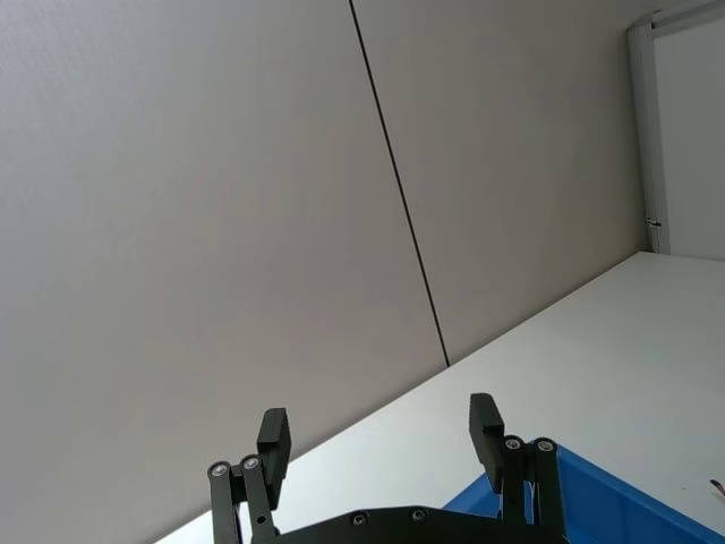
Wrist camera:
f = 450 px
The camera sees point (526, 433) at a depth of 457 mm.
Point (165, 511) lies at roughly 469 mm from the camera.
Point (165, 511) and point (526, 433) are 388 mm apart.
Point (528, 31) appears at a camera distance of 591 mm.
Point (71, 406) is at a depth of 416 mm.
